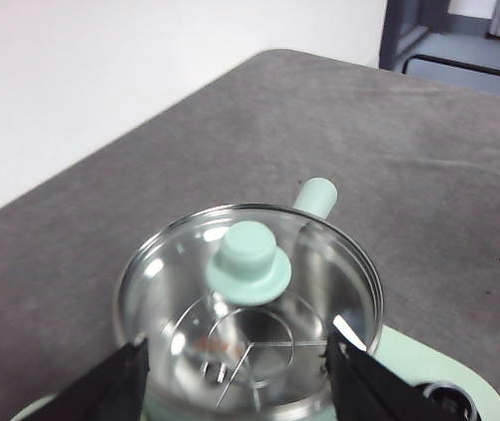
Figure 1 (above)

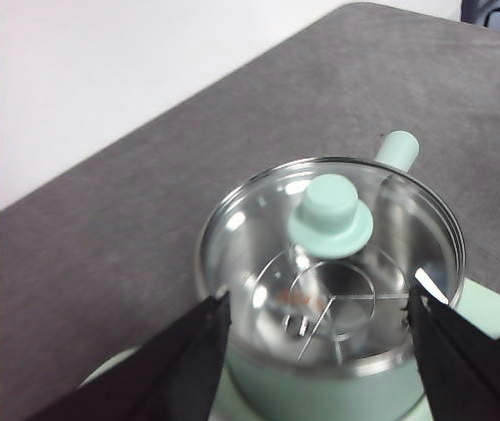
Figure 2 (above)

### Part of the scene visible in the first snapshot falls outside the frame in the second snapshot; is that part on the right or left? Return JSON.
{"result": "right"}

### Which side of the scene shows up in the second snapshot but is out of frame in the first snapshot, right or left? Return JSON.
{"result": "left"}

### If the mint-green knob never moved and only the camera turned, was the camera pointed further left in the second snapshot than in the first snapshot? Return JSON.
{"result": "yes"}

